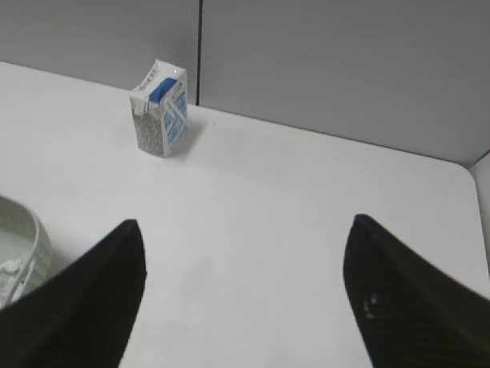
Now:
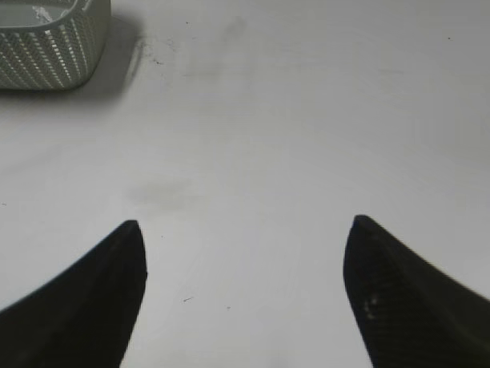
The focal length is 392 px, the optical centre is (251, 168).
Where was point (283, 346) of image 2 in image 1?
out of view
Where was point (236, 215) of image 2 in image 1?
out of view
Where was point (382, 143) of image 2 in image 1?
out of view
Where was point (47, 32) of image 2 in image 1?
out of view
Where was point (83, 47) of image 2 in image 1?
hidden
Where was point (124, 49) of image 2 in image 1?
hidden
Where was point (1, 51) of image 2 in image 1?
out of view
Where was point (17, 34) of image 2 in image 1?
out of view
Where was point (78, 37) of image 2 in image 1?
hidden
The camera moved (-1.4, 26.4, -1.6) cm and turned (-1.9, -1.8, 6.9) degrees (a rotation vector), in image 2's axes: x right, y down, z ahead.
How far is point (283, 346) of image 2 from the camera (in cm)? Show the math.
Same point in image 1: out of view, so can't triangulate
Depth ~ 28.0 cm
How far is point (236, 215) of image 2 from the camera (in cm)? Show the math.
Same point in image 1: out of view, so can't triangulate
Depth ~ 32.9 cm
